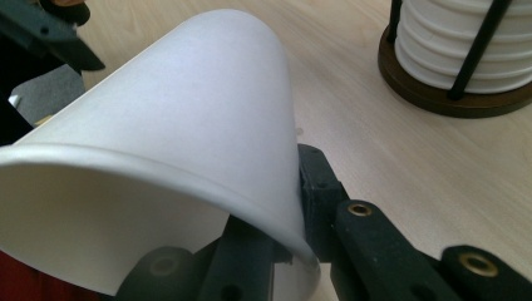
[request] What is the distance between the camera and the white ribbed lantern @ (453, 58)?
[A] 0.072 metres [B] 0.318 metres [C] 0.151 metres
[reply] C
